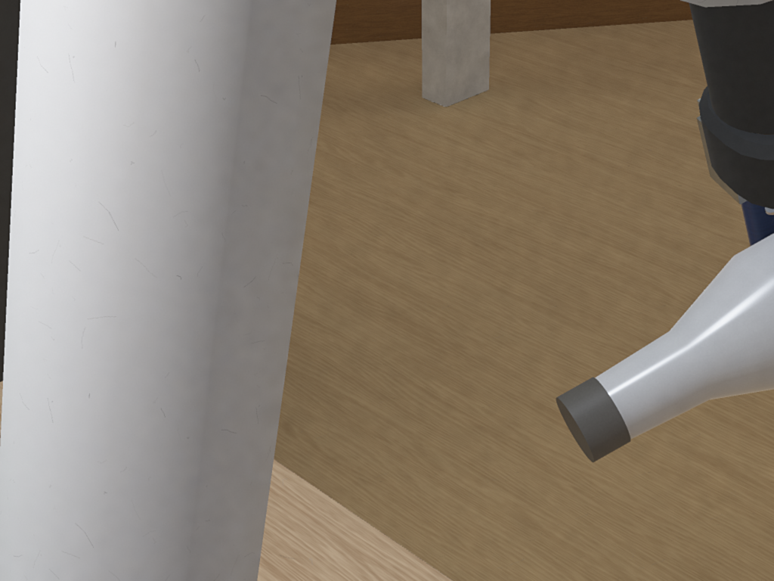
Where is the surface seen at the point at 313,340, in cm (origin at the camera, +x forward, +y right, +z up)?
(268.3, -14.1, -9.6)

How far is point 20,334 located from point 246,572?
0.096m

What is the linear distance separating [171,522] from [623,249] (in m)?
2.664

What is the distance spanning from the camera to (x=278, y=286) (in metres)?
0.360

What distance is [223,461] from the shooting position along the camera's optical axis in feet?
1.212

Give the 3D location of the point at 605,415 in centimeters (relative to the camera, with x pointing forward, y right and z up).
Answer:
(55.3, 8.6, -4.9)

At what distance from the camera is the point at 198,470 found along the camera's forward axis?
0.364m

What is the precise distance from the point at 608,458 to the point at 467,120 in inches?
55.97

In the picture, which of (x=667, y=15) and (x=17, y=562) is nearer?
(x=17, y=562)

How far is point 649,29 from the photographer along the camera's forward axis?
13.471 feet

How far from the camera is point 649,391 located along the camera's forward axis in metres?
0.554

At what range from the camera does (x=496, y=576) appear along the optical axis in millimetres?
2104

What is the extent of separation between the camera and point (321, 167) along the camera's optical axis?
10.972 feet

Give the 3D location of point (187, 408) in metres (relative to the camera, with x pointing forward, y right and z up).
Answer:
(0.355, -0.051, -0.030)

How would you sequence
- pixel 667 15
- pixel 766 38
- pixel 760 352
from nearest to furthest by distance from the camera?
1. pixel 766 38
2. pixel 760 352
3. pixel 667 15

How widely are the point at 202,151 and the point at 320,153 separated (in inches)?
122.06

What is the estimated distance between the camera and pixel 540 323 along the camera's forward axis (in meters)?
2.720

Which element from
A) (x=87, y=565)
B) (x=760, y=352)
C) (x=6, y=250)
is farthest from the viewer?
(x=6, y=250)

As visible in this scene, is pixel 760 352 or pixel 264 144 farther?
pixel 760 352

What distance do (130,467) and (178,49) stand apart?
0.110m

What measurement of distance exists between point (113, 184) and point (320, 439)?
210.1 centimetres

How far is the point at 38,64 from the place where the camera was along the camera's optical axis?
0.329m
